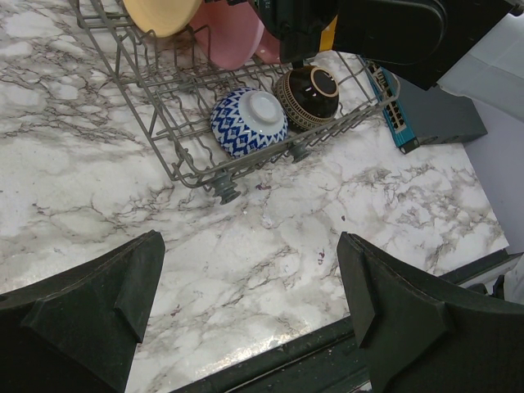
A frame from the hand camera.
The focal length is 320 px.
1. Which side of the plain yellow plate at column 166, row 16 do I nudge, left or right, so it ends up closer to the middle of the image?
Left
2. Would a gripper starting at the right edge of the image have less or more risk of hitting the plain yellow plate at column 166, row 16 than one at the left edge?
Less
